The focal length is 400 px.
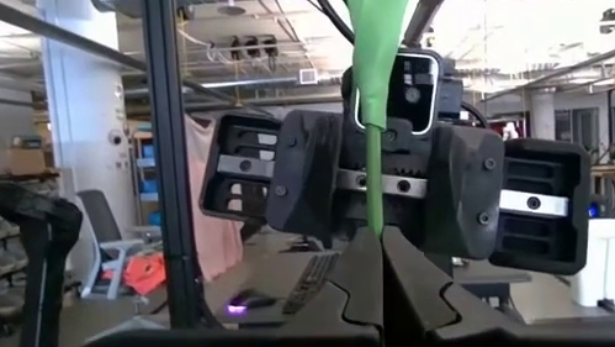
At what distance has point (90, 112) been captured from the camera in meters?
3.952

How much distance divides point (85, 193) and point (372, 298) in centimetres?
319.9

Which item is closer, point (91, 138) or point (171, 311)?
point (171, 311)

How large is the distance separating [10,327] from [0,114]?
101.86 inches

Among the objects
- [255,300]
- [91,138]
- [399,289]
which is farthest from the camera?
[91,138]

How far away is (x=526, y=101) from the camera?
473.5 centimetres

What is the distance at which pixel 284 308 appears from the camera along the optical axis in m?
0.998

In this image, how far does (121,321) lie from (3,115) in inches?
120.70

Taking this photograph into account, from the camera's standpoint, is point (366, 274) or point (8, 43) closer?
point (366, 274)

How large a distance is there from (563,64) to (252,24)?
3.783 m

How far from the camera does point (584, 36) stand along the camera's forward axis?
4181 mm

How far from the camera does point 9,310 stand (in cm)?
336.6

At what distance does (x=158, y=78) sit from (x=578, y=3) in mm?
4966

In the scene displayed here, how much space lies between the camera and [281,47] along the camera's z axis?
5.115 m

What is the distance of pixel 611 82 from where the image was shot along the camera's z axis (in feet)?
14.485

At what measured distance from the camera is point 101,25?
3.901 metres

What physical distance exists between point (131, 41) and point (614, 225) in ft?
15.908

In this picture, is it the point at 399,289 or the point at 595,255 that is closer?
the point at 399,289

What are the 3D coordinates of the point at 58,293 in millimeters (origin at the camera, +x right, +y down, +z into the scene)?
(-385, 186, 644)

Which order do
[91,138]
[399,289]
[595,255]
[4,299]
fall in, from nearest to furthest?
[399,289] < [595,255] < [4,299] < [91,138]

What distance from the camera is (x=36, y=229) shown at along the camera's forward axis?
2.046ft

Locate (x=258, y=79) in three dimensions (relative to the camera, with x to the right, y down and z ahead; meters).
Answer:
(-0.621, -1.203, 5.226)

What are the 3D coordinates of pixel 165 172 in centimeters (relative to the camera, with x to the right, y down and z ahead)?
(-18.9, -0.1, 55.1)
